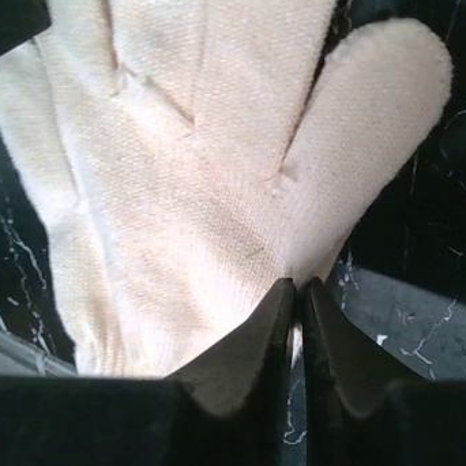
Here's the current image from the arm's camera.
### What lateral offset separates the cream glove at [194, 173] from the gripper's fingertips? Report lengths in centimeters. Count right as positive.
-3

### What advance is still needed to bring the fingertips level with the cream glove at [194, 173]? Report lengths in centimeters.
3

